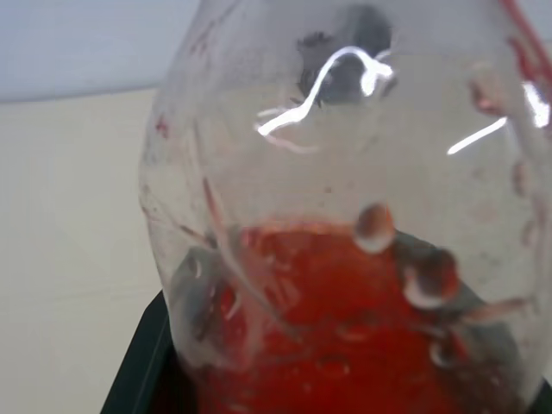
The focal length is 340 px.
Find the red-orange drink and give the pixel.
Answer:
[345,337]

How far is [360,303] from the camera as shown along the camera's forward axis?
0.103 m

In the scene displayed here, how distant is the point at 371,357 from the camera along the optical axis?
0.266 feet
